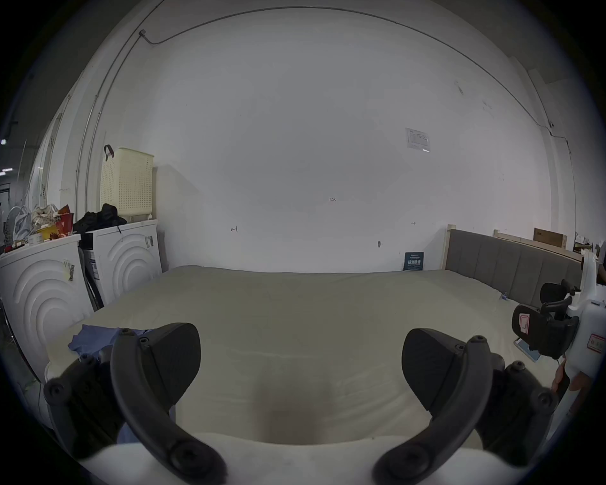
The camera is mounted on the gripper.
In this image, the depth of the spot at pixel (171, 320) is roughly 51.0cm.
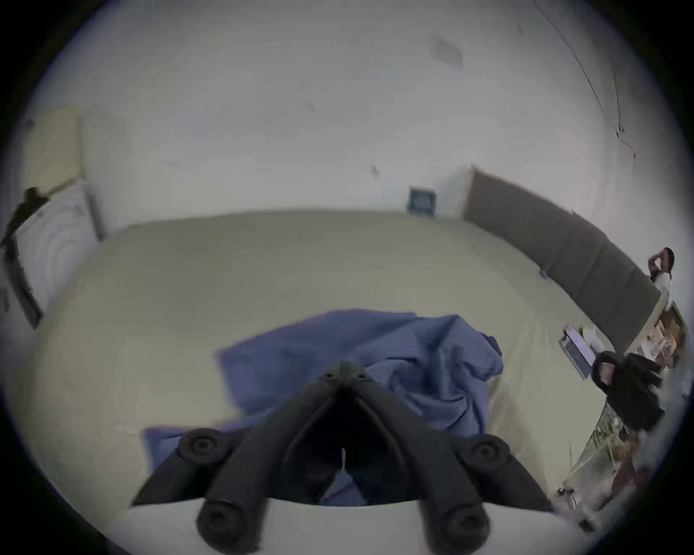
In this image, the depth of the spot at pixel (506, 407) is roughly 20.9cm.
